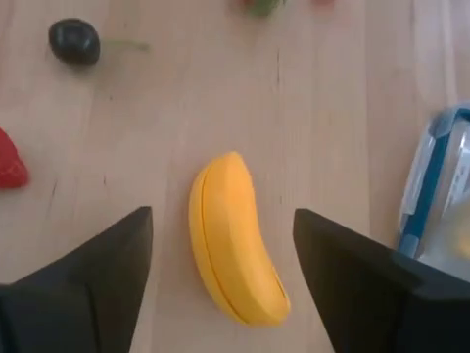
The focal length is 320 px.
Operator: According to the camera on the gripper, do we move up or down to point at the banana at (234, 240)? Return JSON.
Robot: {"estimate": "down"}
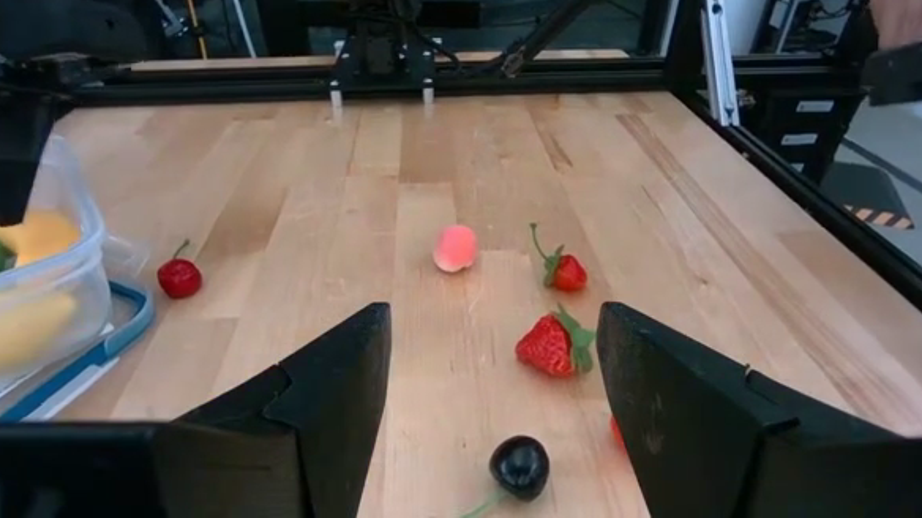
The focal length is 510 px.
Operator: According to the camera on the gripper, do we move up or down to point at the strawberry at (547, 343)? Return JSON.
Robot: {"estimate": "down"}
